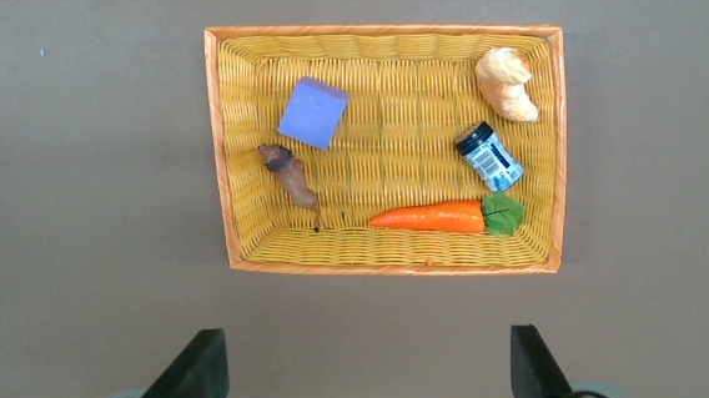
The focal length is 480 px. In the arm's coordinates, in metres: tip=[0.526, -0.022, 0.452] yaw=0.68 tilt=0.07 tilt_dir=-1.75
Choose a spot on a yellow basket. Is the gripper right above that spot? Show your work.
Yellow basket: at (392, 156)
Where the gripper would land: (409, 147)
Gap right in the picture ≈ -0.022 m
Gap up in the picture ≈ -0.011 m
Picture right, in the arm's axes = (cos(yaw), sin(yaw)) = (cos(0.68), sin(0.68)) = (0.778, 0.629)
Picture up, in the arm's axes = (-sin(yaw), cos(yaw)) = (-0.629, 0.778)
Move = gap right * picture right + gap up * picture up = -0.022 * (0.778, 0.629) + (-0.011) * (-0.629, 0.778) = (-0.010, -0.022) m
Target = tip + move = (0.526, -0.022) + (-0.010, -0.022) = (0.516, -0.044) m
Distance to move = sqrt((-0.010)^2 + (-0.022)^2) = 0.024 m
Lined up (within 0.02 m)? 0.024 >= 0.02, so no
